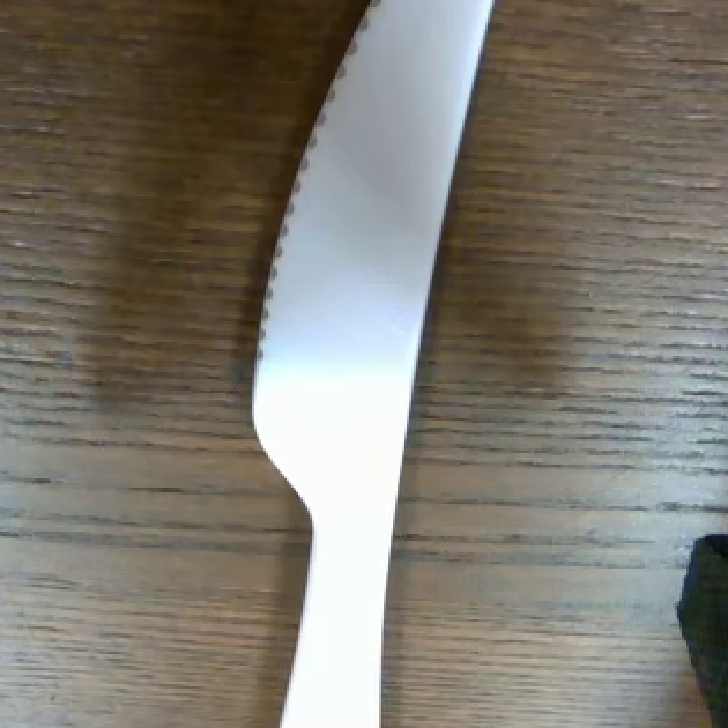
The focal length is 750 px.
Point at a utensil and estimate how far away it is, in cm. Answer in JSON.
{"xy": [364, 216], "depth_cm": 9.7}
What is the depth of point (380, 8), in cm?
8.7
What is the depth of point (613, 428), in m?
0.112
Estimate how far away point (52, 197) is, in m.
0.098
